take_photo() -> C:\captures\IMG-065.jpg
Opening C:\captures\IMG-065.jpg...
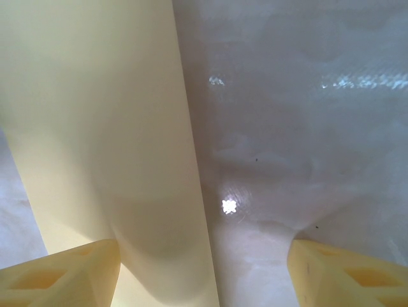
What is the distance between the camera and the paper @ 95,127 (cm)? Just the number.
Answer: 8.1
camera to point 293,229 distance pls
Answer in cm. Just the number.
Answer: 8.9
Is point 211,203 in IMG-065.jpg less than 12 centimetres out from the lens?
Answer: Yes
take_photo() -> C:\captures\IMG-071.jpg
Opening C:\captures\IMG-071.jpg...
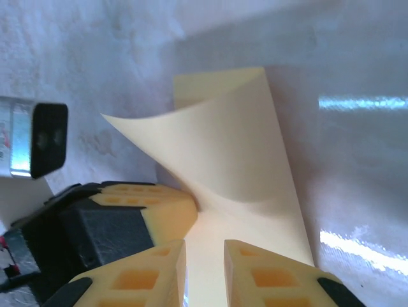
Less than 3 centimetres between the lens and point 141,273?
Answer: No
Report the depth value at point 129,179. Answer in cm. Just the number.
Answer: 22.5
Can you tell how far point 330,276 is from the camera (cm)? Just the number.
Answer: 6.4
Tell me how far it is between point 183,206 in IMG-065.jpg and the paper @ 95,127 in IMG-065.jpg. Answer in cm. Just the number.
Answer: 3.9
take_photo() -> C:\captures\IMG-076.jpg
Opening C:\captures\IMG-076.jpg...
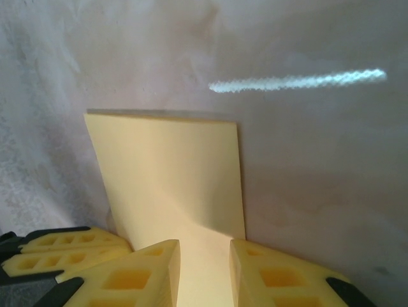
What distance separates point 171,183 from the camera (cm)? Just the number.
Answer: 10.5
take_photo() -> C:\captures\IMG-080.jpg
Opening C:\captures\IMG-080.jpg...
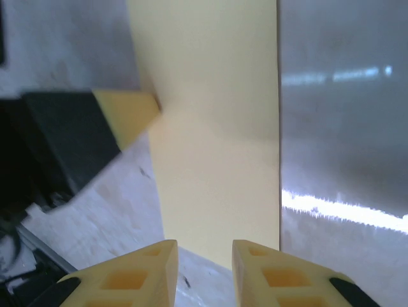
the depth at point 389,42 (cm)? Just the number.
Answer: 8.5
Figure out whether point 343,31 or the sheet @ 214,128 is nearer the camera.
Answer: point 343,31
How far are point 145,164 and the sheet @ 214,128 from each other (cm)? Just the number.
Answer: 7.4
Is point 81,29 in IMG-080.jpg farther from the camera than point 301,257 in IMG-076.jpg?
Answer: Yes
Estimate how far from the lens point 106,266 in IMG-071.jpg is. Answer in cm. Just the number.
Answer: 7.0
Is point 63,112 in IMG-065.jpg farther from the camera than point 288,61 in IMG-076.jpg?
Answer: Yes
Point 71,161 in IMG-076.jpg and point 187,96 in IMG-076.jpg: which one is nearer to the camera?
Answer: point 187,96 in IMG-076.jpg
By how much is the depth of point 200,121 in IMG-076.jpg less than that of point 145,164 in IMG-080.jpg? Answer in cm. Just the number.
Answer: 10.8
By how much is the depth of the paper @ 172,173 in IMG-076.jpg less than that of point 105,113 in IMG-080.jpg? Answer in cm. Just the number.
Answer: 3.1
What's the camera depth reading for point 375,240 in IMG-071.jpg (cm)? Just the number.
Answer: 9.9
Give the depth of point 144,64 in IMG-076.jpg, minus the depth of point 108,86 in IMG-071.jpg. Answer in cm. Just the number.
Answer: -12.2
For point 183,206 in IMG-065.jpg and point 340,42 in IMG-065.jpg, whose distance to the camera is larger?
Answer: point 183,206 in IMG-065.jpg
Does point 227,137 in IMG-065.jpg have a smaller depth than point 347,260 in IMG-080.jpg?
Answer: Yes
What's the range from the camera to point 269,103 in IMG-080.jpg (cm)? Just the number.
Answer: 11.8
